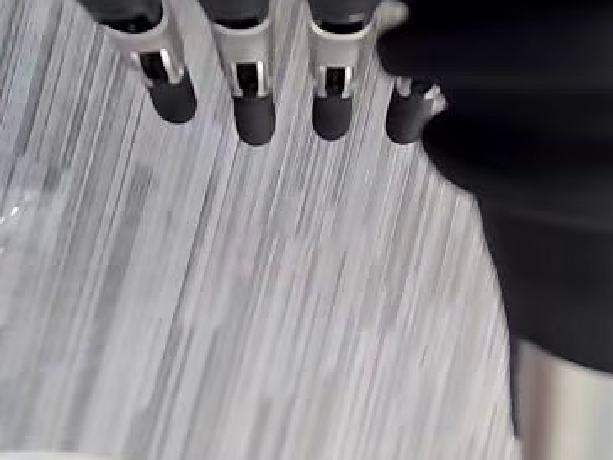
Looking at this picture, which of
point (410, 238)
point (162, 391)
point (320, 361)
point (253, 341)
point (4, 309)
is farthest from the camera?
point (410, 238)

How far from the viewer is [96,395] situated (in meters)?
0.70

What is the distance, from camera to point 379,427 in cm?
120.5

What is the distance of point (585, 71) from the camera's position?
45 mm

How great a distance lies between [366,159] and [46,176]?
0.60 m

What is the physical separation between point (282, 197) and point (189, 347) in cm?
28.4

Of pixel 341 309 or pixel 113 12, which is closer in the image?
pixel 113 12

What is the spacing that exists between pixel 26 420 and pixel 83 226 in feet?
0.80

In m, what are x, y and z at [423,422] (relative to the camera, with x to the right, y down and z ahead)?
(0.303, 0.493, 1.345)

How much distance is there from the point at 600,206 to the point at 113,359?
74.1 centimetres

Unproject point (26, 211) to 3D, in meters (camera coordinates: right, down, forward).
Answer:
(-0.325, -0.022, 0.593)

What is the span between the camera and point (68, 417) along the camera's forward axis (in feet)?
2.22

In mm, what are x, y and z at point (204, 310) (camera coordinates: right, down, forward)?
(-158, 125, 802)

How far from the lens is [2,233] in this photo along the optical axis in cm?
58.0

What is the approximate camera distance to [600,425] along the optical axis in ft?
0.21

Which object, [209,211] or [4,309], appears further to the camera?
[209,211]

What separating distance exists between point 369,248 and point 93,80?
2.104ft

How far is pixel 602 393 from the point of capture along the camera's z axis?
61 mm

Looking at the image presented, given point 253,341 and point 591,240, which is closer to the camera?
point 591,240

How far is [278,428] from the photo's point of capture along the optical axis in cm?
96.1

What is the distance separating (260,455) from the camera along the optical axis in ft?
3.08

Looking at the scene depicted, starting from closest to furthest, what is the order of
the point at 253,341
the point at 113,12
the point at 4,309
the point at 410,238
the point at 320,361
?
the point at 113,12, the point at 4,309, the point at 253,341, the point at 320,361, the point at 410,238

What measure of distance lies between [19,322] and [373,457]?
870 millimetres
